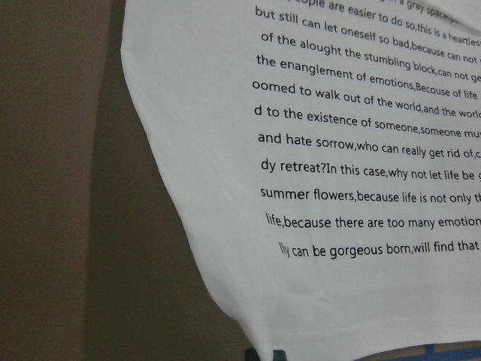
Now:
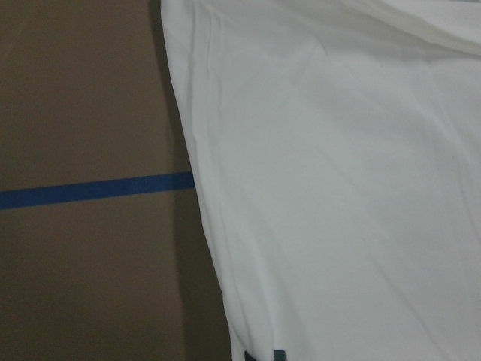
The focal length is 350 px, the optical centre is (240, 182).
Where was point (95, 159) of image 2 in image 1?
out of view
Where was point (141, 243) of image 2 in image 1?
out of view
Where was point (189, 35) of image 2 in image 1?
out of view
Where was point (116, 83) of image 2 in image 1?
out of view
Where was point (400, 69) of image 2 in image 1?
out of view
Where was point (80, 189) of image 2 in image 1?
out of view
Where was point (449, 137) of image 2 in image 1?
out of view
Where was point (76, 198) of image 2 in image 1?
out of view
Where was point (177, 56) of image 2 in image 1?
out of view
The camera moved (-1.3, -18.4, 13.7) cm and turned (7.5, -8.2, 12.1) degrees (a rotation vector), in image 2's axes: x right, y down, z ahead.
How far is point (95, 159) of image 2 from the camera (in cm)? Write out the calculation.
Same point in image 1: out of view, so can't triangulate
Depth by eye ≈ 19.6 cm
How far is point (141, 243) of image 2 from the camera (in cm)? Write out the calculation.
Same point in image 1: out of view, so can't triangulate
Depth by eye ≈ 18.3 cm
